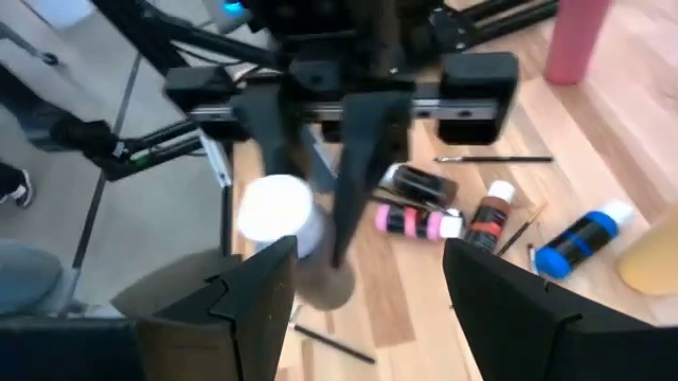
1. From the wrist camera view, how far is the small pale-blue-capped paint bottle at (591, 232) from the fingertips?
33.3 centimetres.
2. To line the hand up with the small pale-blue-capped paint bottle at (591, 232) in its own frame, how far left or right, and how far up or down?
Right: 23.9 centimetres; down: 10.1 centimetres.
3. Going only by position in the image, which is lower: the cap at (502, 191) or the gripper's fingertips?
The gripper's fingertips.
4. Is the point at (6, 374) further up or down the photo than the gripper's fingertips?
Down.
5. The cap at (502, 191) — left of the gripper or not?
No.
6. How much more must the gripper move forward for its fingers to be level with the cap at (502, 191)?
26.8 centimetres.
